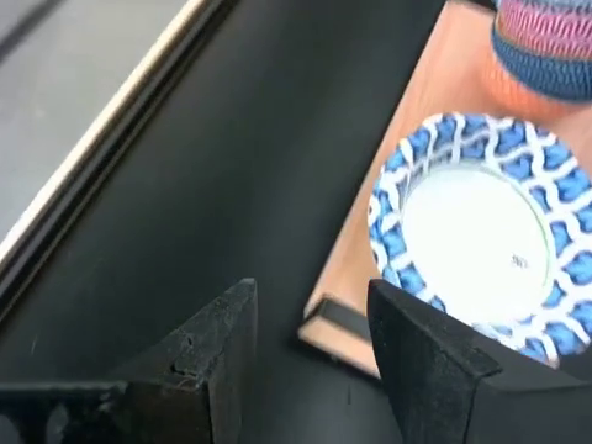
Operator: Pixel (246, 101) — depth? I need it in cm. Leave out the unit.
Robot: 43
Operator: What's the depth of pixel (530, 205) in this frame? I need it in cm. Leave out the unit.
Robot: 35
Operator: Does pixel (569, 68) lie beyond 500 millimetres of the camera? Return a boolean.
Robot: false
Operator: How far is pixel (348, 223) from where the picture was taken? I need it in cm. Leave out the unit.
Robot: 36
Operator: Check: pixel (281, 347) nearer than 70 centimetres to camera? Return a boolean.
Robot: true
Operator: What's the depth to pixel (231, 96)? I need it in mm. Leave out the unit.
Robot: 426
